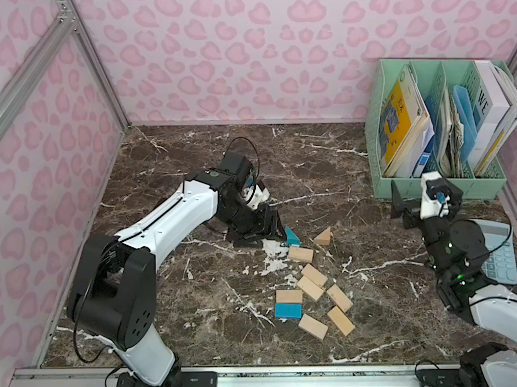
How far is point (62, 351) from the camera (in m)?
0.807
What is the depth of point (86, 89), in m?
1.066
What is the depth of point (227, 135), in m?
1.208
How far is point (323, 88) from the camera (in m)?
1.176
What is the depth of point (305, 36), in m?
1.046
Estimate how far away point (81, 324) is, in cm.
47.6
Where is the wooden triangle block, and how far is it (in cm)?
(323, 239), 95.5 cm
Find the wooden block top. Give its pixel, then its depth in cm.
(295, 254), 93.4 cm
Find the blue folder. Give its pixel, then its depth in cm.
(464, 110), 91.1 cm
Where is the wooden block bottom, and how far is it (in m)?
(312, 326), 0.827 m
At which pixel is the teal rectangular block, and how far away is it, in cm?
(282, 310), 84.5 cm
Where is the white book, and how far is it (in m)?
(509, 108), 0.898 m
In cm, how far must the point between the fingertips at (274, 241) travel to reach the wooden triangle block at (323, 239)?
16.2
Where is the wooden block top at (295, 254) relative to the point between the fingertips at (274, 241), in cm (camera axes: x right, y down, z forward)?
5.0, 5.1, 8.6
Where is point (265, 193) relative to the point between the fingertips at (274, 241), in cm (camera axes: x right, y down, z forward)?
-2.1, -10.7, 1.0
